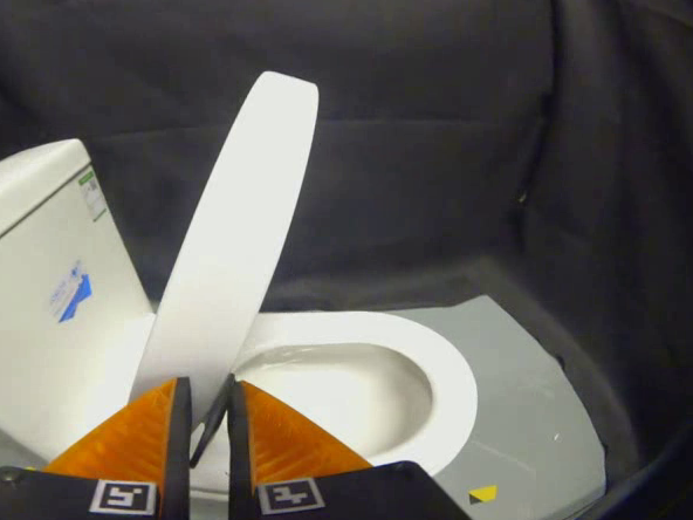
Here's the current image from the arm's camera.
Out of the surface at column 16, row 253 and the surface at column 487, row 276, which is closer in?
The surface at column 16, row 253
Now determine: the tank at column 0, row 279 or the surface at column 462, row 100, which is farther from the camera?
The surface at column 462, row 100
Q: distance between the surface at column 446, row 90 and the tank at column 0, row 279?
89.7cm
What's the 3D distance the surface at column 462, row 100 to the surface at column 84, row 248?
84.2cm
